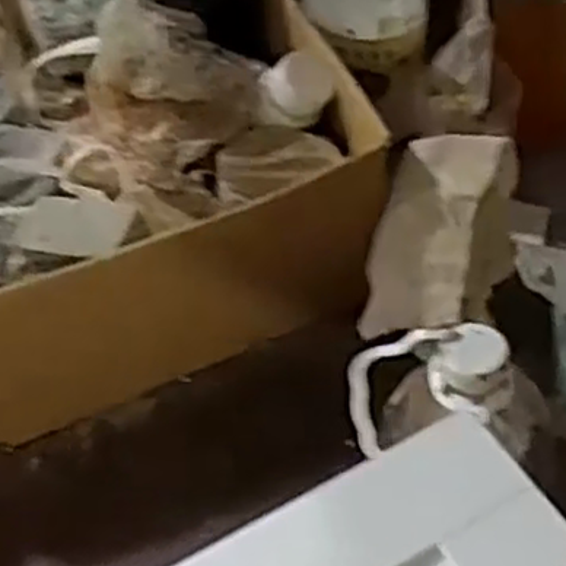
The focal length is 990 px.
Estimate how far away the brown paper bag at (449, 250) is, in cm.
57.3
